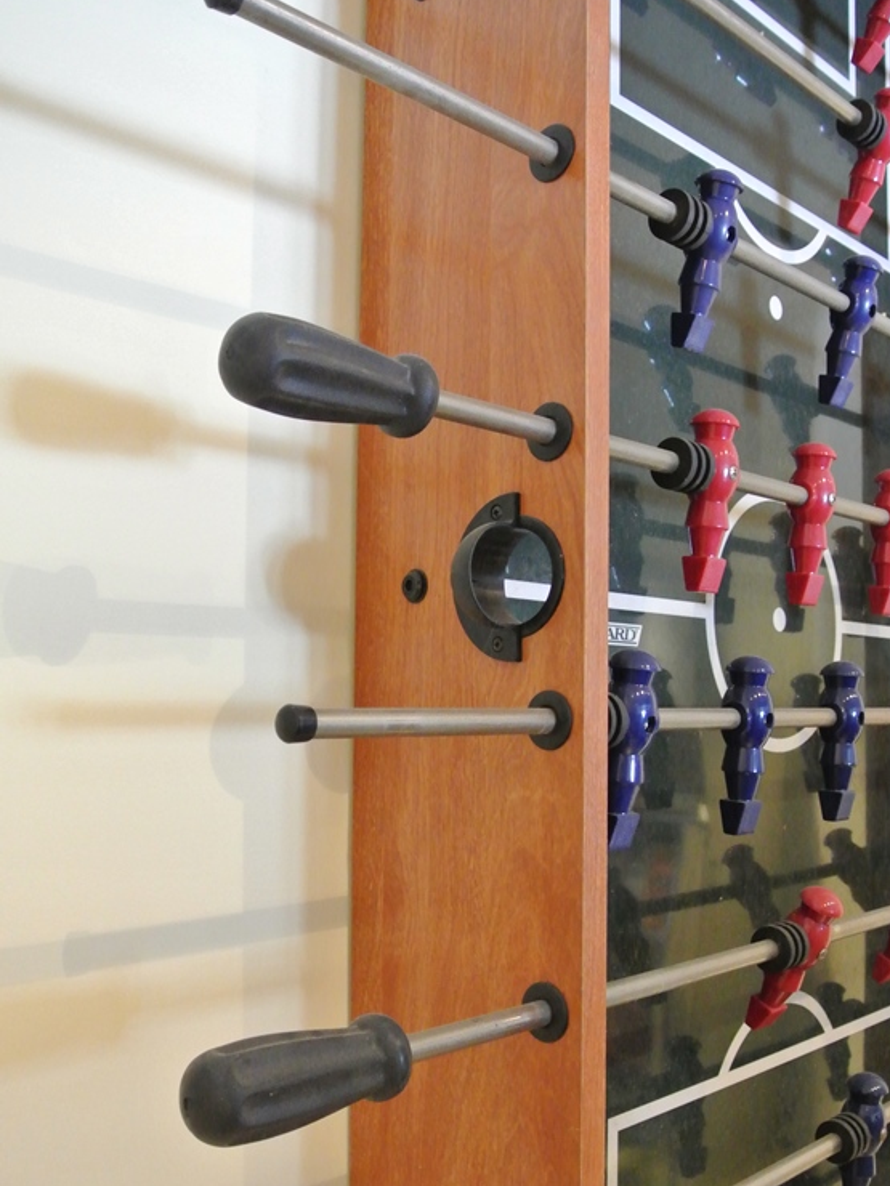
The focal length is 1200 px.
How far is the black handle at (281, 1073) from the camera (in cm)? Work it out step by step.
Endpoints: (180, 1108), (411, 1051)
Actual size ~ 9.9 cm
Apparent size = sqrt((411 - 180)**2 + (1108 - 1051)**2) = 238 px
Distance = focal length * actual size / apparent size = 1200 * 9.9 / 238 = 49.9 cm
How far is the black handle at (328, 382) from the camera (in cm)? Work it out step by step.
Endpoints: (220, 346), (436, 410)
Actual size ~ 9.8 cm
Apparent size = sqrt((436 - 220)**2 + (410 - 346)**2) = 225 px
Distance = focal length * actual size / apparent size = 1200 * 9.8 / 225 = 52.3 cm
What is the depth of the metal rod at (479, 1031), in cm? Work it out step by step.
Endpoints: (409, 1048), (550, 1011)
Actual size ~ 7.0 cm
Apparent size = sqrt((550 - 409)**2 + (1048 - 1011)**2) = 146 px
Distance = focal length * actual size / apparent size = 1200 * 7.0 / 146 = 57.5 cm
